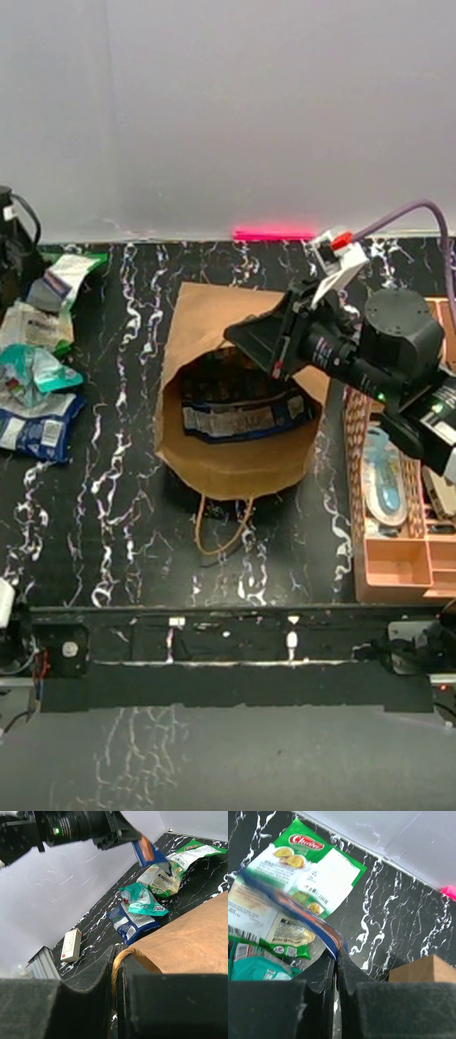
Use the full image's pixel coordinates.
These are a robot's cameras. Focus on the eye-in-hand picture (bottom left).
Pixel column 112, row 864 has a depth from the camera of 77 cm.
Pixel column 37, row 820 and pixel column 116, row 837 are 14 cm apart.
The z-distance from the camera to pixel column 99, row 853 is 73 cm.
The distance between the lens and pixel column 224, row 835 is 59 cm.
Behind pixel column 116, row 837, at a greater camera distance, sits pixel column 161, row 897, by 25 cm.
The real-world distance between pixel column 161, row 897 and pixel column 99, row 853 is approximately 30 cm.
